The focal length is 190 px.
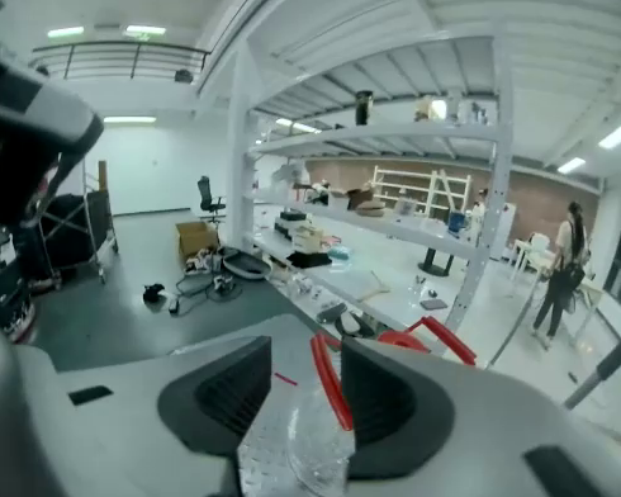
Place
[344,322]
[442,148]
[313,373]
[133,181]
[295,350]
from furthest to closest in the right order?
[133,181], [344,322], [442,148], [295,350], [313,373]

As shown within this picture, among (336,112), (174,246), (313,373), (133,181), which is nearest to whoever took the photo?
(313,373)

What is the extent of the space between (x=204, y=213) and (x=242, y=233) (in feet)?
12.66

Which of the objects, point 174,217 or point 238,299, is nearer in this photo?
point 238,299

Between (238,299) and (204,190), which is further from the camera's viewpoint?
(204,190)

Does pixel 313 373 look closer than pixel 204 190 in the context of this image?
Yes

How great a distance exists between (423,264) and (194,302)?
10.926 ft

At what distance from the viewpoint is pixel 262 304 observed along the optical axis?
53.47 inches

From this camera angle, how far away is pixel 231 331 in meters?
1.08

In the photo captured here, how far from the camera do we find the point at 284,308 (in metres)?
1.34

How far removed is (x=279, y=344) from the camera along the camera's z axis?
0.82m

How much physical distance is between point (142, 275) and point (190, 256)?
534mm

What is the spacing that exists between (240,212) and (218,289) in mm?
876

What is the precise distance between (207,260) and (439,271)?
3.39 metres

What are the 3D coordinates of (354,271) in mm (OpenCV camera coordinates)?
(301, 161, 1299)

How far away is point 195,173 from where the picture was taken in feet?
15.15

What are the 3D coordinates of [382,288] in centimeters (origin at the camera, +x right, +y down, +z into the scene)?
(43.3, 24.1, 111.3)

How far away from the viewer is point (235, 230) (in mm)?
1977

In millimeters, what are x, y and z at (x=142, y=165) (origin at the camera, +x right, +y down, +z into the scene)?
(-4198, -2089, 3638)

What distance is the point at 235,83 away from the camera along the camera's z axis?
1.54m

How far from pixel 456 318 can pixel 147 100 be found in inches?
207.17

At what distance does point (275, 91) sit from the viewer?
47.28 inches

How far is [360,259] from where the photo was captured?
152.9 cm
